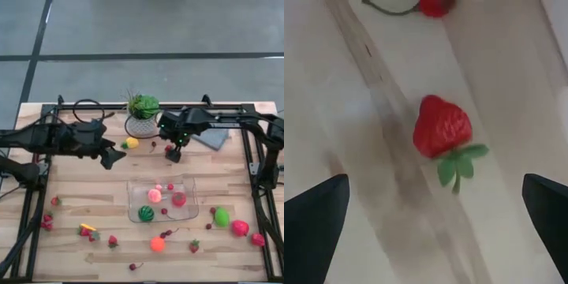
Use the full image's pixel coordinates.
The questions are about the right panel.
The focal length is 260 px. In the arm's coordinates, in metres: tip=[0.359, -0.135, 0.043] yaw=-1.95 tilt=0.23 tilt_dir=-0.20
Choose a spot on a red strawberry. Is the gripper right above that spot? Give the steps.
Red strawberry: pixel (441, 128)
Where the gripper would land: (442, 170)
Offset right in the image ≈ 0.000 m
Offset up in the image ≈ 0.022 m
Image right, in the arm's axes = (cos(yaw), sin(yaw)) = (cos(-1.95), sin(-1.95)) = (-0.370, -0.929)
Image up, in the arm's axes = (-sin(yaw), cos(yaw)) = (0.929, -0.370)
Move = offset right * image right + offset up * image up = 0.000 * (-0.370, -0.929) + 0.022 * (0.929, -0.370) = (0.020, -0.008) m
Goal = tip + move = (0.359, -0.135) + (0.020, -0.008) = (0.379, -0.143) m
Distance to move = sqrt(0.020^2 + (-0.008)^2) = 0.022 m
Lined up (within 0.02 m)? 0.022 >= 0.02, so no
